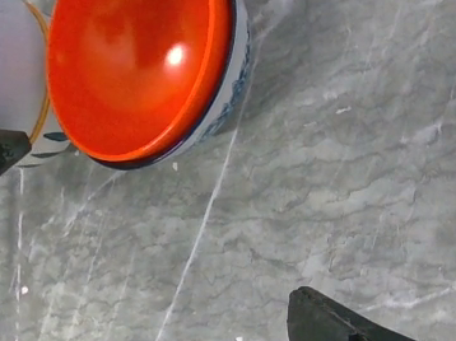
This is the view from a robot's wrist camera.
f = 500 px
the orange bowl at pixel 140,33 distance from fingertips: 6.6 inches.
